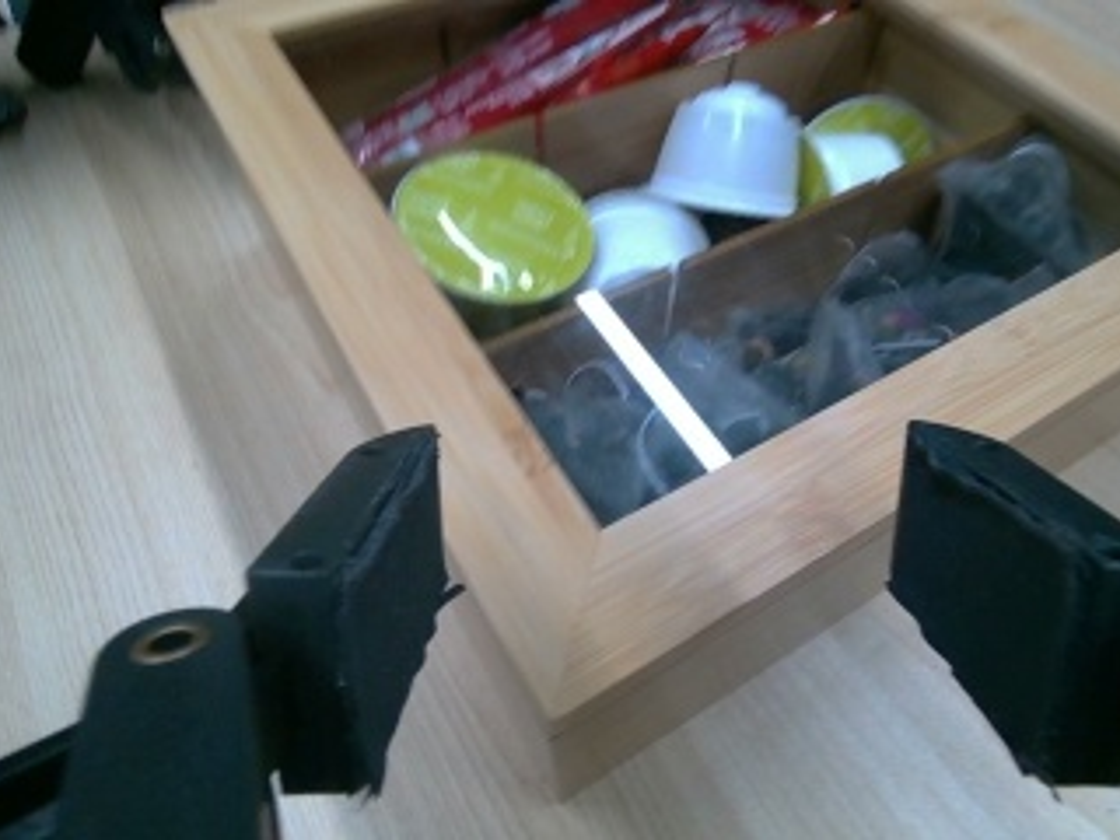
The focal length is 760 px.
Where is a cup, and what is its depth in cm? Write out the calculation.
Pixel: (733, 148)
Opposite edges: (670, 132), (795, 163)
Apparent size = √((795 − 670)² + (163 − 132)²) = 129 px
Actual size ≈ 3.9 cm
Depth = focal length × actual size ÷ apparent size = 760 × 3.9 ÷ 129 = 23.0 cm
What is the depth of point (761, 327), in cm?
20.6
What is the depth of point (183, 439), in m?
0.24
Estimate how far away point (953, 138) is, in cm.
25.7
